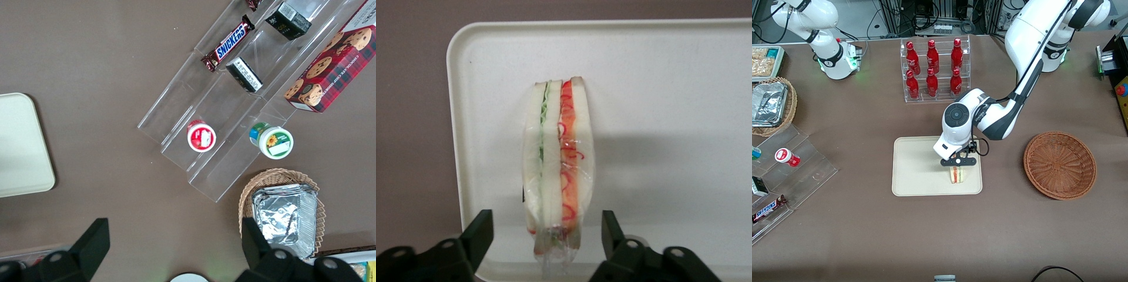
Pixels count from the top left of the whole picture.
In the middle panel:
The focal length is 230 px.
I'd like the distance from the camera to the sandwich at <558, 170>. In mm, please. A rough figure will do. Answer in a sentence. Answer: Judging by eye, the sandwich at <558, 170> is 159mm from the camera.
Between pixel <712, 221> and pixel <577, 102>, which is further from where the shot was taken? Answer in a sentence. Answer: Of pixel <577, 102> and pixel <712, 221>, the more distant from the viewpoint is pixel <712, 221>.
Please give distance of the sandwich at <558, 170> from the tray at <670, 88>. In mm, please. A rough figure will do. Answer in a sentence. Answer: distance from the sandwich at <558, 170> to the tray at <670, 88> is roughly 141mm
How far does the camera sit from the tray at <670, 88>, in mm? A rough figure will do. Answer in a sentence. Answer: Measured from the camera, the tray at <670, 88> is 217mm away.
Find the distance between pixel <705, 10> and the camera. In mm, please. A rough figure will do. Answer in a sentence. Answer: Pixel <705, 10> is at a depth of 204mm.
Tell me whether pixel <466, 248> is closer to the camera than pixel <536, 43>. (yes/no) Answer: yes
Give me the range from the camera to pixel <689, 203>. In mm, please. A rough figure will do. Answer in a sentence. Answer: Pixel <689, 203> sits 238mm from the camera.
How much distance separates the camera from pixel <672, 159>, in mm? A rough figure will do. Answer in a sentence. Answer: In camera coordinates, pixel <672, 159> has a depth of 230mm.
